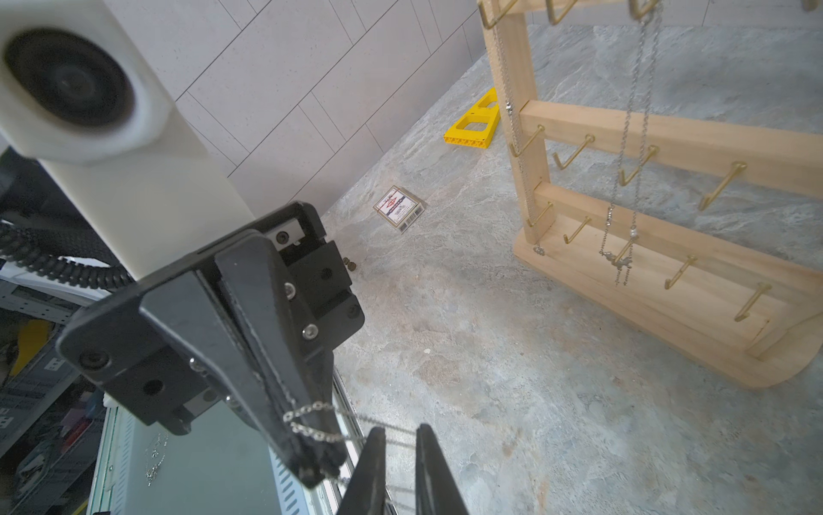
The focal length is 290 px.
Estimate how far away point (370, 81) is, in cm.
65.1
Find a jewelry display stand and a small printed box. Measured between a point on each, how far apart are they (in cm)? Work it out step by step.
Jewelry display stand: pixel (730, 303), depth ≈ 25.7 cm
Small printed box: pixel (401, 208), depth ≈ 52.6 cm
Difference across the image ≈ 32.1 cm
Depth difference = 52.6 − 25.7 = 26.9 cm
Distance = √(difference across the image² + depth difference²) = √(32.1² + 26.9²) = 41.9 cm
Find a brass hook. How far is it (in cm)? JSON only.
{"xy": [590, 136], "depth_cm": 21.0}
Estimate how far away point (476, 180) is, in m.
0.492
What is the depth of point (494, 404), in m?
0.324
